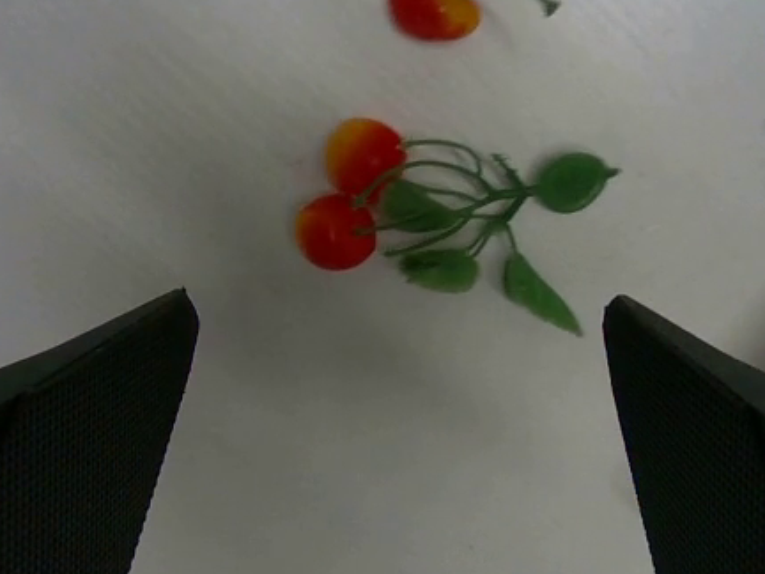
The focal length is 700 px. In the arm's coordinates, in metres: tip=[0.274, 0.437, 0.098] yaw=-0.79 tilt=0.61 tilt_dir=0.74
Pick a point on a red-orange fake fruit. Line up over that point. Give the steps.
Red-orange fake fruit: at (333, 231)
Where the gripper would land: (400, 219)
Gap right in the image ≈ -0.020 m
Gap up in the image ≈ -0.002 m
Image right, in the arm's axes = (cos(yaw), sin(yaw)) = (cos(-0.79), sin(-0.79)) = (0.704, -0.710)
Image up, in the arm's axes = (-sin(yaw), cos(yaw)) = (0.710, 0.704)
Move = gap right × image right + gap up × image up = -0.020 × (0.704, -0.710) + (-0.002) × (0.710, 0.704) = (-0.015, 0.013) m
Target = tip + move = (0.274, 0.437) + (-0.015, 0.013) = (0.259, 0.450) m
Length of the move = √((-0.015)² + 0.013²) = 0.01985 m
Lined up already (within 0.02 m)? 0.01985 < 0.02, so yes
